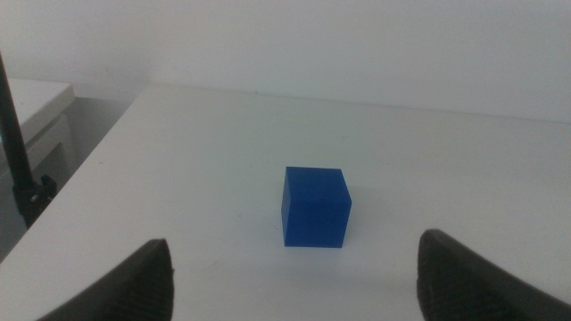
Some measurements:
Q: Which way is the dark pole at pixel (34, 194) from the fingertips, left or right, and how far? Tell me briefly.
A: 288 mm to the left.
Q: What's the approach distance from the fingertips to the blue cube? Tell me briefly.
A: About 181 mm along the axis.
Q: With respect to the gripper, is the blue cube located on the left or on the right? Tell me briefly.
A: right
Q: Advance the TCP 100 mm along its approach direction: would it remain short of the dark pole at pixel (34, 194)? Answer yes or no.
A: yes
